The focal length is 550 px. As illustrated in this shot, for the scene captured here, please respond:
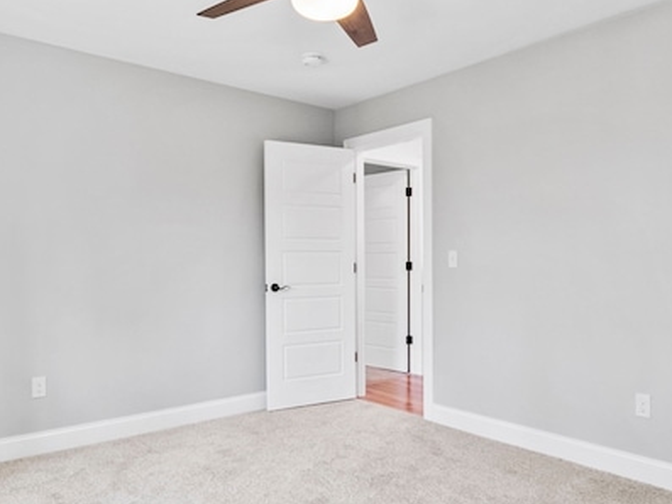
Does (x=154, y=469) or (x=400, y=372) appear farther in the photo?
(x=400, y=372)

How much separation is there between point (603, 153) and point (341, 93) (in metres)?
2.16

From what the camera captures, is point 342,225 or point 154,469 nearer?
point 154,469

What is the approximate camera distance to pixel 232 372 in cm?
424

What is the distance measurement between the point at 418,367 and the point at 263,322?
6.82 feet

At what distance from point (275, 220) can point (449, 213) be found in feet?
4.46

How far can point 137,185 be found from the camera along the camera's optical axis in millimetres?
3809

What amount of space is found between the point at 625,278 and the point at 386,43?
6.47 feet

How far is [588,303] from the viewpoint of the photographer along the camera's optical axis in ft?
10.3

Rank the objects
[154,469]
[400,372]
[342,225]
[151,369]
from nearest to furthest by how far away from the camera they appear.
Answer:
[154,469] → [151,369] → [342,225] → [400,372]

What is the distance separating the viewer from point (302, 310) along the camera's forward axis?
4427 mm

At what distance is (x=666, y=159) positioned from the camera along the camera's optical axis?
2819 mm

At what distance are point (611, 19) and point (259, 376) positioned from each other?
11.2ft

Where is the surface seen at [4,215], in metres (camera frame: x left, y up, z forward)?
(1.97, 0.21, 3.29)

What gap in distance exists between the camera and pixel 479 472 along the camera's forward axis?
300cm

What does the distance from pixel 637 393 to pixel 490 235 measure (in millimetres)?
1305

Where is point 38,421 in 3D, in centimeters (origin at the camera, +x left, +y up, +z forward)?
(184, -106, 338)

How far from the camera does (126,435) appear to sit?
3686 millimetres

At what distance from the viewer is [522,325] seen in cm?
347

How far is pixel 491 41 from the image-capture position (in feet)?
11.1

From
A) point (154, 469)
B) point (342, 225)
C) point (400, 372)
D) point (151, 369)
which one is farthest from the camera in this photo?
point (400, 372)

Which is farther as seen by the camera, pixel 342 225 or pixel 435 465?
pixel 342 225

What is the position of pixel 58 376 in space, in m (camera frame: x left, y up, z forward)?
(1.75, -0.79, 3.45)
